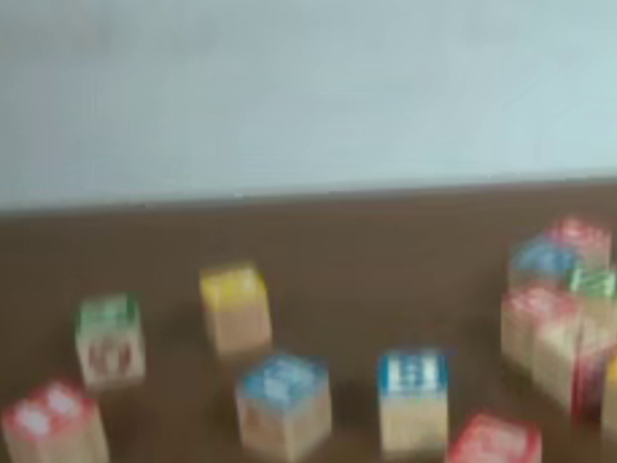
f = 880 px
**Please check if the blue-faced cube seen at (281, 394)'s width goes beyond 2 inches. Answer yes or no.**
No

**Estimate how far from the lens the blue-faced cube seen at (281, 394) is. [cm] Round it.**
Approx. 38 centimetres

